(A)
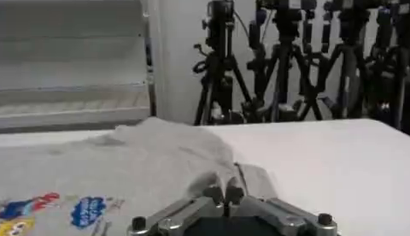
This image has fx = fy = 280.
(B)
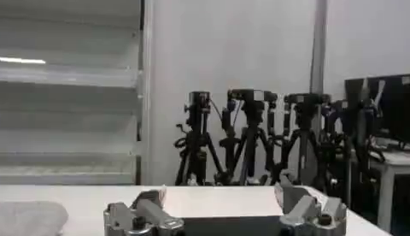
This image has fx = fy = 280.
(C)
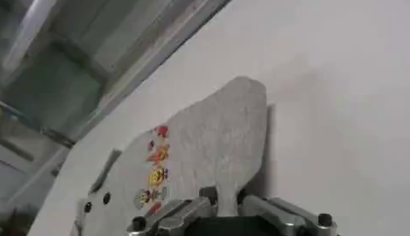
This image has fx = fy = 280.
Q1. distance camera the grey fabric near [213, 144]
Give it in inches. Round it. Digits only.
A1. 10

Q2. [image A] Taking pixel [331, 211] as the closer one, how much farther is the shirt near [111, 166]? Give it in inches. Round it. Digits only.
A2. 5

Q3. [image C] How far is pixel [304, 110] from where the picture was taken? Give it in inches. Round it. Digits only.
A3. 9

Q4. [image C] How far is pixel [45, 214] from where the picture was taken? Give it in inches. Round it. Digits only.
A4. 26

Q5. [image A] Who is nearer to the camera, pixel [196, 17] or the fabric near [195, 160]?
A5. fabric near [195, 160]

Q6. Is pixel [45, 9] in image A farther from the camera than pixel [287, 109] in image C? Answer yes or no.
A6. yes

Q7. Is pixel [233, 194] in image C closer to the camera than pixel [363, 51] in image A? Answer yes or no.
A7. yes

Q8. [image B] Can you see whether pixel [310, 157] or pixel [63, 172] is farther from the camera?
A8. pixel [310, 157]

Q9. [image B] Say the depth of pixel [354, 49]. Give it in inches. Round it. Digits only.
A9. 76

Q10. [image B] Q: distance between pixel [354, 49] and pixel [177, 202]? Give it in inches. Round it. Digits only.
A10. 72

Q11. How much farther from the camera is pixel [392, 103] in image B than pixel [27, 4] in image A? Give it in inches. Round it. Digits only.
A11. 13

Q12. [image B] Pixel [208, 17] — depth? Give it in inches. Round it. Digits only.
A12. 68

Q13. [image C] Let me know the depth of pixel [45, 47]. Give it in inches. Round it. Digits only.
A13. 52

